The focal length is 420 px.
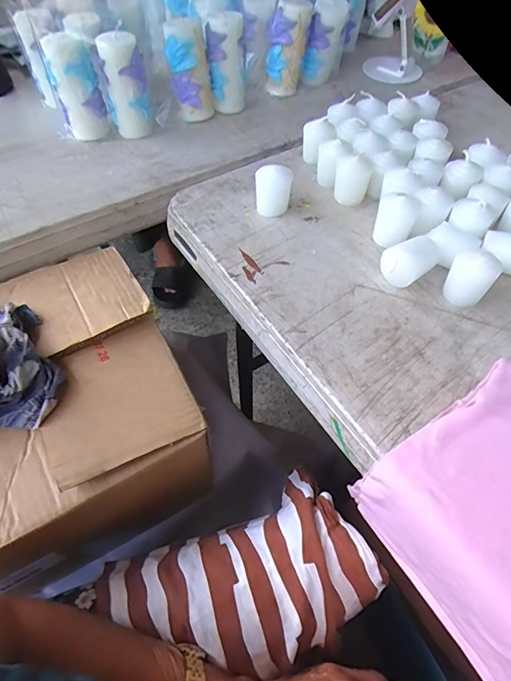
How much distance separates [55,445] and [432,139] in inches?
19.67

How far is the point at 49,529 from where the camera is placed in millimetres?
341

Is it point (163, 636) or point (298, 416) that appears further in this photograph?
point (298, 416)

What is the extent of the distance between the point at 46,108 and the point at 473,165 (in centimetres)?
59.9

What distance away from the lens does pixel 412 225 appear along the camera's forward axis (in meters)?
0.413

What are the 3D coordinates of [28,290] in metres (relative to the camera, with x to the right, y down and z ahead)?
(-0.251, -0.055, 0.461)

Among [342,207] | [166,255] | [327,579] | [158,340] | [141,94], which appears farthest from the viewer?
[166,255]

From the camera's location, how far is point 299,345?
36.3 centimetres

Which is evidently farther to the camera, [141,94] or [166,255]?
[166,255]

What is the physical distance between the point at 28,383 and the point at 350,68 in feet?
2.238

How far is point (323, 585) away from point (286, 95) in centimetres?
63.7

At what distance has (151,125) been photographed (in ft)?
1.849

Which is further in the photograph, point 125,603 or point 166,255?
point 166,255

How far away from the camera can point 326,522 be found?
1.204 ft

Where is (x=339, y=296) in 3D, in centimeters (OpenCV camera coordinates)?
(7.9, -4.2, 39.3)

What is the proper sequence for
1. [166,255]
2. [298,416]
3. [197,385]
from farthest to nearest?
[166,255] → [298,416] → [197,385]

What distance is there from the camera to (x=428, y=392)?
0.333m

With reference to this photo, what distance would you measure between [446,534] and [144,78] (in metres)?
0.581

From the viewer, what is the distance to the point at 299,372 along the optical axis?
0.360 metres

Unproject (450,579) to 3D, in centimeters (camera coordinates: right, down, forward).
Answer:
(13.2, 16.2, 28.2)

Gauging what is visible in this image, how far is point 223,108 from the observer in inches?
23.50

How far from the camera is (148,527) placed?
52.0cm

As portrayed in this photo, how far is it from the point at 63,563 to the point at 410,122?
64.4 centimetres
